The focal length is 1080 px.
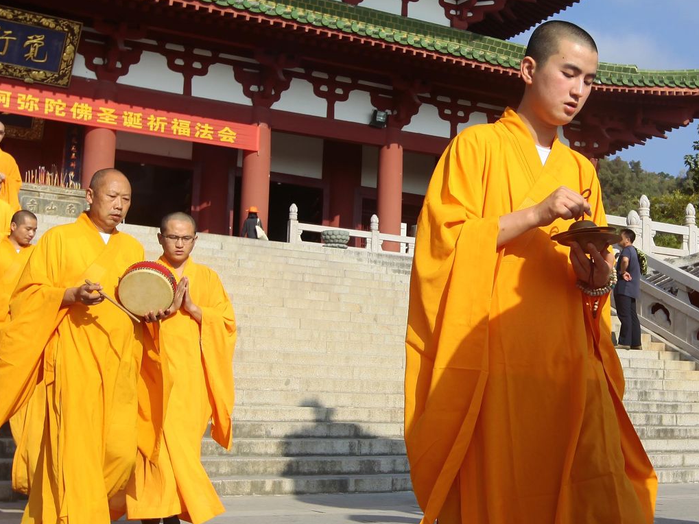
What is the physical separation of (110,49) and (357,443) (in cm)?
848

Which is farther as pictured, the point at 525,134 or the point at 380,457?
the point at 380,457

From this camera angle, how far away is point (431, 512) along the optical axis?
2575 mm

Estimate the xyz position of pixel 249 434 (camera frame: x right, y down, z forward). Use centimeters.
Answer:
(-71, 126, 809)

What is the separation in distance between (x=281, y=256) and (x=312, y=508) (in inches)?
244

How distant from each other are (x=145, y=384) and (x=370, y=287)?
7.43 metres

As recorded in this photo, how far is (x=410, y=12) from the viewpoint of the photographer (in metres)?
17.4

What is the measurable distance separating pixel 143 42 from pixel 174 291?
10776 mm

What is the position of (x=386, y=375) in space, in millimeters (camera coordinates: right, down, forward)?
(364, 1069, 10213)

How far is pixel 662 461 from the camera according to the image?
29.0 feet

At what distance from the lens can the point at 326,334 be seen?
10788mm

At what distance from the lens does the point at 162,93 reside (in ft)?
50.1

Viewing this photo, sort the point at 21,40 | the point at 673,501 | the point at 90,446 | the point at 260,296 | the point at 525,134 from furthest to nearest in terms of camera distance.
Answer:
the point at 21,40, the point at 260,296, the point at 673,501, the point at 90,446, the point at 525,134

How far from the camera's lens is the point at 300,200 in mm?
18928

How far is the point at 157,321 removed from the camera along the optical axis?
506 cm

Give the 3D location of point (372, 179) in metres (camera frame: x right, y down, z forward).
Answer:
(0.41, -1.37, 17.95)

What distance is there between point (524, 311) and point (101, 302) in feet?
8.81

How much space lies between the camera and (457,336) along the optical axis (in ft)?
8.65

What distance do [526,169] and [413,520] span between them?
3.89 m

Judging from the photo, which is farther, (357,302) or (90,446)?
(357,302)

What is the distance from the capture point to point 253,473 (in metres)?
7.70

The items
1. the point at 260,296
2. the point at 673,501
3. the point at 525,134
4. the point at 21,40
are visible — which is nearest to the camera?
the point at 525,134

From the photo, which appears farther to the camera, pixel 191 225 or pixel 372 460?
pixel 372 460
